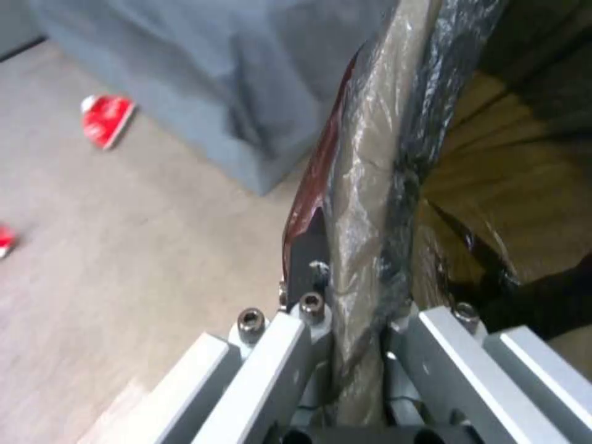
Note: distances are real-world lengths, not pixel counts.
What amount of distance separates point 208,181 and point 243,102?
273 mm

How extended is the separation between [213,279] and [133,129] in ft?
1.692

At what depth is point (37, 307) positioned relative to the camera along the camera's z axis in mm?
547

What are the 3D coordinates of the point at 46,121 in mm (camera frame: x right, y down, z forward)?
(-777, -239, 931)

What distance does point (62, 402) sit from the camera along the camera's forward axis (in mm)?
448

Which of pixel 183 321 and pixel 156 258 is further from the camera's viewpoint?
pixel 156 258

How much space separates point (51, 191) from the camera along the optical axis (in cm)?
73.7

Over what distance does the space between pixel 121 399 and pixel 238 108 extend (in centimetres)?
36.4

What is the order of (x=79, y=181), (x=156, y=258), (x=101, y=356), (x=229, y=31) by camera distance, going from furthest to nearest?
(x=79, y=181) > (x=156, y=258) > (x=101, y=356) > (x=229, y=31)

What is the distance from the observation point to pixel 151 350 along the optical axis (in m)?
0.477

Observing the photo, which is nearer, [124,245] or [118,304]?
[118,304]

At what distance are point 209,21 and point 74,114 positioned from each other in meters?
0.752

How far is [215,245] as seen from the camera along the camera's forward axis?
22.92 inches

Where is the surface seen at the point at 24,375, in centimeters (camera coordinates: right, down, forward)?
(-43.5, 18.1, 47.9)

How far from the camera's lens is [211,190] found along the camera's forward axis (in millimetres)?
669

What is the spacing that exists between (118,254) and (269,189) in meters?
0.316

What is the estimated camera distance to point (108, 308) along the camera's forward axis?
1.739 ft

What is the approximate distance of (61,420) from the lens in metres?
0.434

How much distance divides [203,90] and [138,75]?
0.314 metres

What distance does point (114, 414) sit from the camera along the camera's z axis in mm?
430

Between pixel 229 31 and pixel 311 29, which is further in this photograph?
pixel 311 29

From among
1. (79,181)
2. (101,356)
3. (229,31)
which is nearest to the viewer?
(229,31)

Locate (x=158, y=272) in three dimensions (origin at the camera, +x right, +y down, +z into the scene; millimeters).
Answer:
(-256, 67, 560)
